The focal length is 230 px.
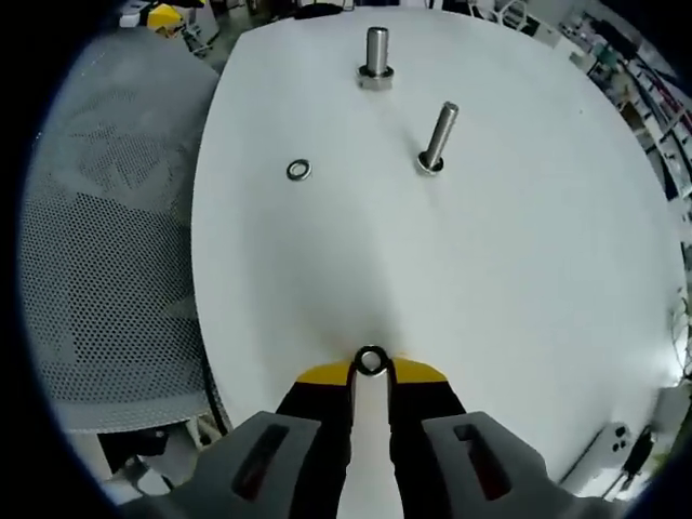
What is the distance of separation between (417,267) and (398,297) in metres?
0.022

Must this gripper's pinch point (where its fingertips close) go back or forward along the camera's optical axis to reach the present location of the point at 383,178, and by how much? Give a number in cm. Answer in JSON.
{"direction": "forward", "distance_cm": 2.5}

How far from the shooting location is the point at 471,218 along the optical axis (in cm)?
14.5

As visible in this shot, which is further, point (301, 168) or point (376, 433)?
point (301, 168)

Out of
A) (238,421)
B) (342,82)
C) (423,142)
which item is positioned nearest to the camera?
(238,421)

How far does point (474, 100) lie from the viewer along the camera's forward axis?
0.595 ft

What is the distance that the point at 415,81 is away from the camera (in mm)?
187

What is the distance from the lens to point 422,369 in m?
0.089

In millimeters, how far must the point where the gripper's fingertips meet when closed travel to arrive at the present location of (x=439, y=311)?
42

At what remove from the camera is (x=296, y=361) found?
12.3 cm

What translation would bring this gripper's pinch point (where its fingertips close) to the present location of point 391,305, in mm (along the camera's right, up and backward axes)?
(5, 28, -4)

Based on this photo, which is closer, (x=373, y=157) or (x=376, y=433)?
(x=376, y=433)

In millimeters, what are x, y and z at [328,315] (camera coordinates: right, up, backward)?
(-21, -33, -130)

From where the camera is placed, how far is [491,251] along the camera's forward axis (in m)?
0.139

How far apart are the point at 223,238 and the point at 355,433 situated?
0.523ft

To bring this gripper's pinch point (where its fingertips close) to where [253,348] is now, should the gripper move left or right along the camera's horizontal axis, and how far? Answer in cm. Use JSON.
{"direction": "left", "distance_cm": 8.1}

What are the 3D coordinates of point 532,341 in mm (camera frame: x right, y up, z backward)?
(121, -59, -123)

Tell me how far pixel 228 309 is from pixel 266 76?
10.78 inches

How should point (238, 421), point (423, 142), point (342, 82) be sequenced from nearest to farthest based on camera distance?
point (238, 421)
point (423, 142)
point (342, 82)

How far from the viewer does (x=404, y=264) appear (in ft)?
0.451

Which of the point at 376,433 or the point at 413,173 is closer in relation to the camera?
the point at 376,433

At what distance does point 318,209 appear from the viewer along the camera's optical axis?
147 mm

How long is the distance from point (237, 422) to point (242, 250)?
4.86 inches

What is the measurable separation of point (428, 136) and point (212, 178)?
0.187 meters

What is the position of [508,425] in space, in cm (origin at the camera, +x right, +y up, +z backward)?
(10.6, -12.2, -10.7)

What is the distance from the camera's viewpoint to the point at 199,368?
0.123 m

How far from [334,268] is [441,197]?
0.088 m
